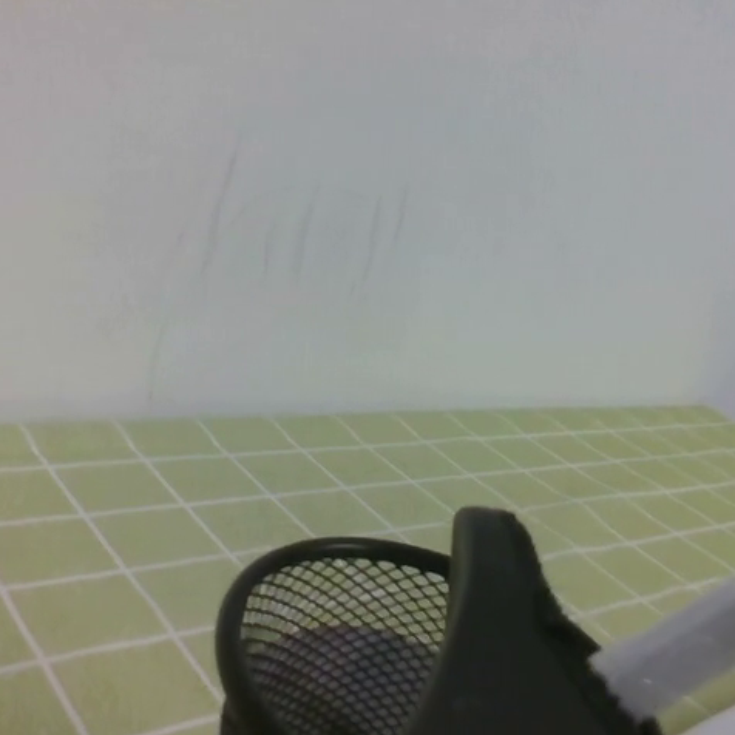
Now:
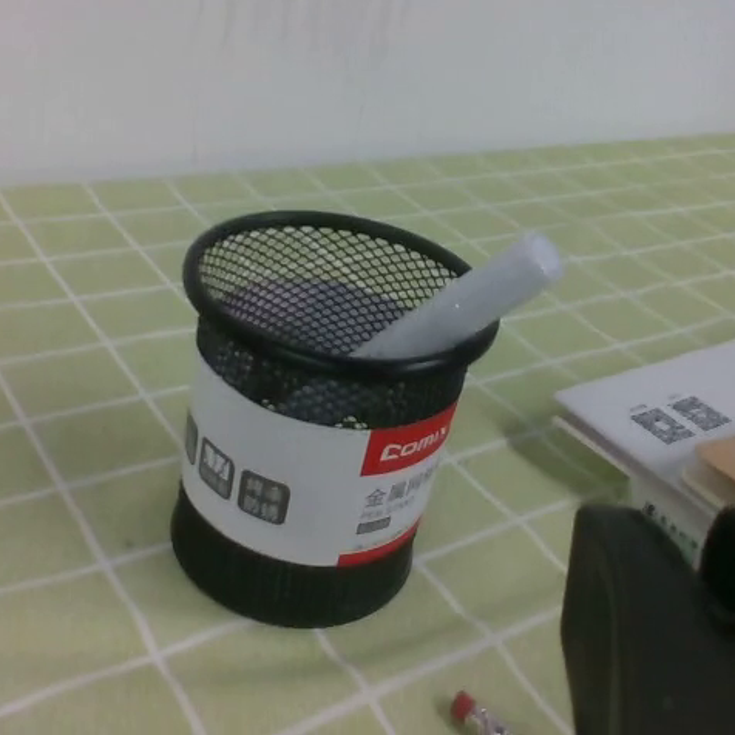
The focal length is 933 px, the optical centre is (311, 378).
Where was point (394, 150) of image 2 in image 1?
[366, 404]
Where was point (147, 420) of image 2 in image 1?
out of view
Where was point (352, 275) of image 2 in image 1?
[414, 625]
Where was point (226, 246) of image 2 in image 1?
[263, 592]
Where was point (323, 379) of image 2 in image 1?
out of view
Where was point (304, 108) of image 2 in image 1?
[278, 356]
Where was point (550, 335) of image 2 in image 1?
hidden
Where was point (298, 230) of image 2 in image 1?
[351, 565]
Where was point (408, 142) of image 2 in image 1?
[381, 397]
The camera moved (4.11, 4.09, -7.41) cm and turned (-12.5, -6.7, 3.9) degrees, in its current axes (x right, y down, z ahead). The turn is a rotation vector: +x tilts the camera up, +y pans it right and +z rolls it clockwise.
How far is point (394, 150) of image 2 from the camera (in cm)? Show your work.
Match in image 1: (366, 404)
Lens distortion: small
With the camera's turn undone = (366, 404) rotated by (12.5, 6.7, -3.9) degrees = (474, 189)
Shift in x = 474 - 394 = 80 px
Pixels from centre = 474 - 311 = 163 px
Depth = (focal length · move right - pixels from centre · move ahead) / shift = (933 · 4.11 - 163 · (-7.41)) / 80 = (3834.63 - (-1207.83)) / 80 = 5042.46 / 80 = 63.0 cm
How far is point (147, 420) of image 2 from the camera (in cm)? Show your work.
Match in image 1: out of view, so can't triangulate
Depth by eye ≈ 36.3 cm
